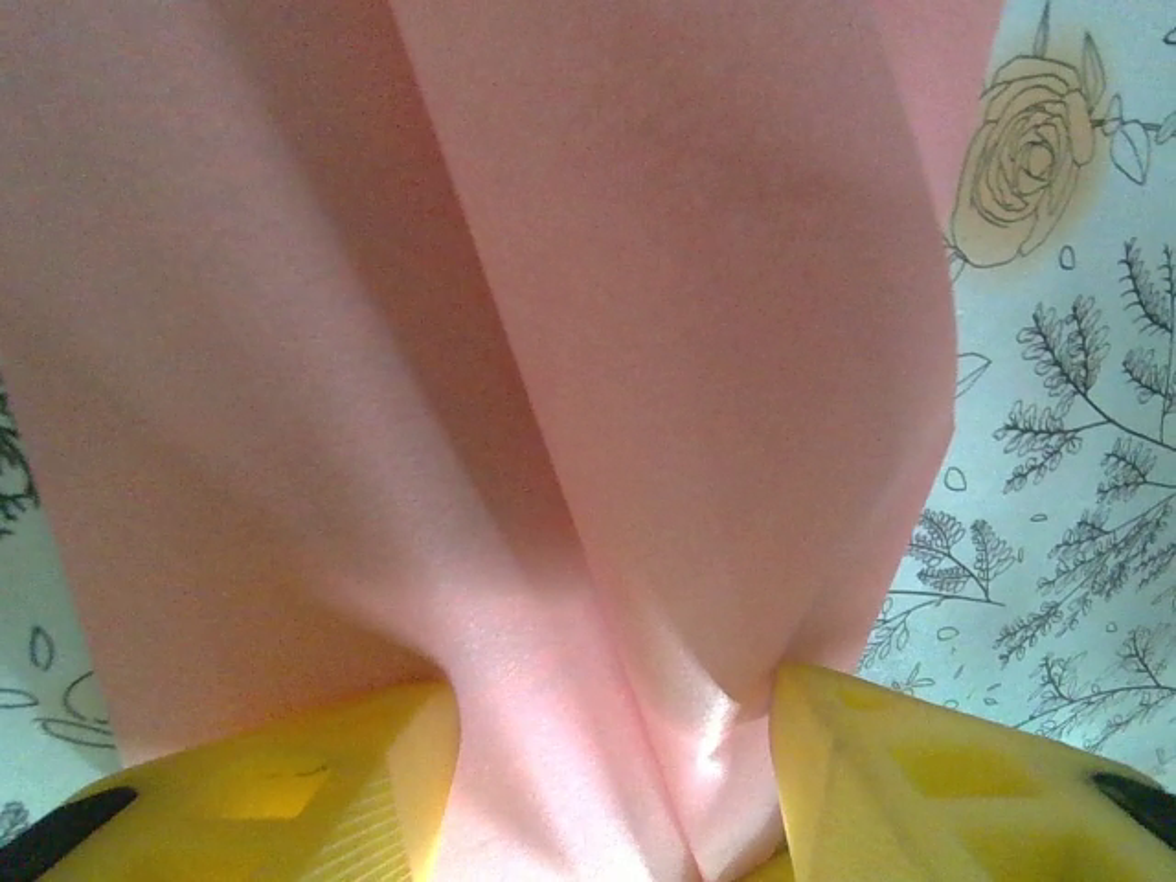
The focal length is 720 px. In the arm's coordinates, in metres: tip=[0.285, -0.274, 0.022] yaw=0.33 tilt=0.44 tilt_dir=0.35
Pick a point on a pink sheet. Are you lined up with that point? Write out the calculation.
Pink sheet: pixel (497, 344)
Spot straight below the gripper: (587, 672)
Offset right in the image ≈ -0.009 m
Offset up in the image ≈ 0.050 m
Image right, in the arm's axes = (cos(yaw), sin(yaw)) = (cos(0.33), sin(0.33)) = (0.946, 0.324)
Image up, in the arm's axes = (-sin(yaw), cos(yaw)) = (-0.324, 0.946)
Move = offset right · image right + offset up · image up = -0.009 · (0.946, 0.324) + 0.050 · (-0.324, 0.946) = (-0.025, 0.044) m
New position = tip + move = (0.285, -0.274) + (-0.025, 0.044) = (0.260, -0.230) m
Length of the move = √((-0.025)² + 0.044²) = 0.051 m
Lined up (within 0.02 m)? 0.051 ≥ 0.02, so no
